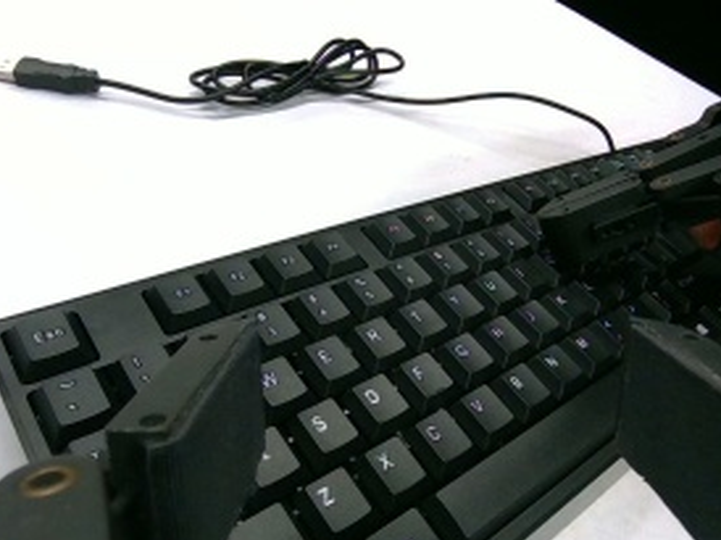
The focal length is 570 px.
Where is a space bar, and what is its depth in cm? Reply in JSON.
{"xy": [469, 509], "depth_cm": 15.0}
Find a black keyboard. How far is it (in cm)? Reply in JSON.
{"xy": [440, 349], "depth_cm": 18.5}
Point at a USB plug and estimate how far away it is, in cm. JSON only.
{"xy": [30, 72], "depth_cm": 25.5}
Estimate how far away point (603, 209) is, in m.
0.216
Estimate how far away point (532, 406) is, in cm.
17.8
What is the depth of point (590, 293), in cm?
22.5
